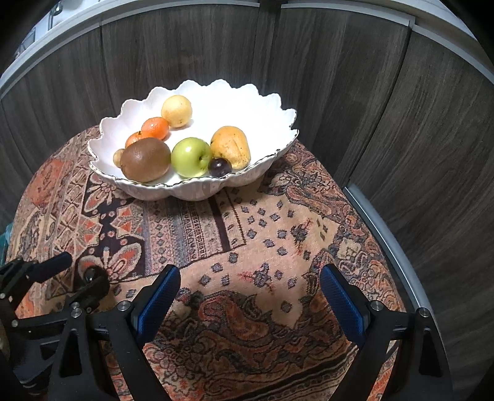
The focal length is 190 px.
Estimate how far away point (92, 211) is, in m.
0.189
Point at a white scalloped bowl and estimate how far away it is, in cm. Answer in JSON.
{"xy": [218, 105], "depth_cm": 30.4}
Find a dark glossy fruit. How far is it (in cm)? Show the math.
Position in the image: (220, 166)
Edges: (208, 169), (231, 165)
Span in the image = sqrt((231 - 208)^2 + (169 - 165)^2) = 23 px
True span ≈ 2.6 cm
Distance from the camera = focal length * true span / span in the image = 190 * 2.6 / 23 = 21.5 cm
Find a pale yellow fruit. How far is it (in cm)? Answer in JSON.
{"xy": [177, 107], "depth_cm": 25.6}
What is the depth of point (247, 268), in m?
0.171
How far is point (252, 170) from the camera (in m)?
0.162
